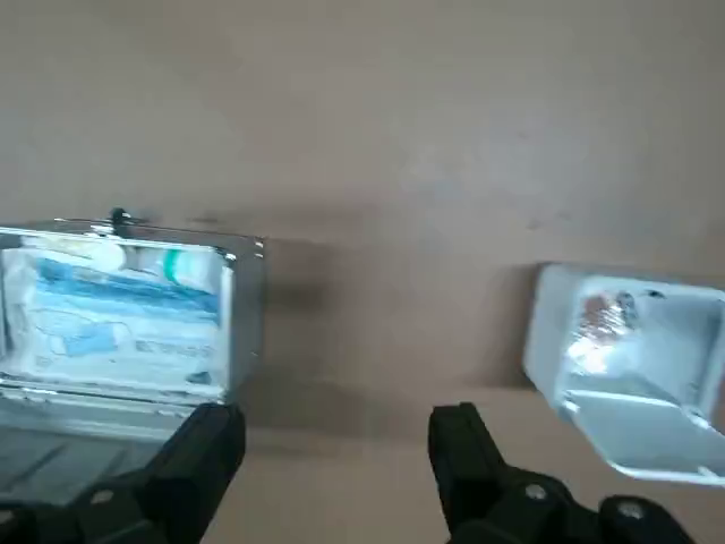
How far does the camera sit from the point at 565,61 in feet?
1.552

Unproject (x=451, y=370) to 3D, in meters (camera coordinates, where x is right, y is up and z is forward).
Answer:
(0.106, -0.116, 0.544)

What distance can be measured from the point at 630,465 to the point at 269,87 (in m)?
0.497

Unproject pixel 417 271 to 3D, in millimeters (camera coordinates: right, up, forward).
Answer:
(61, 6, 522)

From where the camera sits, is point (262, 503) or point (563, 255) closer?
point (563, 255)

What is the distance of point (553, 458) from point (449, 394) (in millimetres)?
162

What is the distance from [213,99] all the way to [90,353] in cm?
30.2

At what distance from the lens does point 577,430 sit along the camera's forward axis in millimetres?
551

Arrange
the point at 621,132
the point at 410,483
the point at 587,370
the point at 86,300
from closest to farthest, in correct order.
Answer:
1. the point at 86,300
2. the point at 621,132
3. the point at 587,370
4. the point at 410,483

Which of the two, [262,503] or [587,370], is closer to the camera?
[587,370]

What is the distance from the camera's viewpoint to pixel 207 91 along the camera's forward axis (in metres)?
0.493

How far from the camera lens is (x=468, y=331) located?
0.534m

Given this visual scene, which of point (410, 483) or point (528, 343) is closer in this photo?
point (528, 343)

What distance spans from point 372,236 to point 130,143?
301mm

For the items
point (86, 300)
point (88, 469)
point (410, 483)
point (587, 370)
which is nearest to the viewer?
point (88, 469)

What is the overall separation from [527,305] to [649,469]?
230mm

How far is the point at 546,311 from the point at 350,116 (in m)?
0.307

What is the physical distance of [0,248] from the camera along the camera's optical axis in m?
0.430

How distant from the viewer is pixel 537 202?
502mm

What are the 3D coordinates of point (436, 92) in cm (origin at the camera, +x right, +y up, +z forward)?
(7.8, 20.4, 48.4)

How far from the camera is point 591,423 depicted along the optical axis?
38.9cm

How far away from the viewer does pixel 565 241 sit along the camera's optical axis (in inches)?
20.04

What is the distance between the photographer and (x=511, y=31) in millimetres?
469
